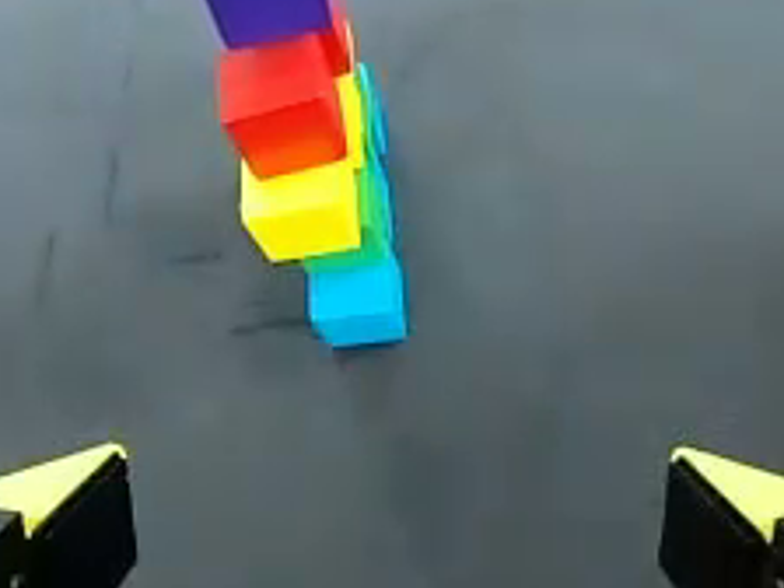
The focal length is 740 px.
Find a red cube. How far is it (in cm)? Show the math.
Pixel: (278, 113)
Edges: (221, 120), (337, 94)
Apparent size = √((337 − 221)² + (120 − 94)²) = 119 px
Actual size ≈ 3.3 cm
Distance = focal length × actual size ÷ apparent size = 740 × 3.3 ÷ 119 = 20.5 cm
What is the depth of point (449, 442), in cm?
26.0
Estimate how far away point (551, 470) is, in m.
0.25
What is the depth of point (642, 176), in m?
0.30
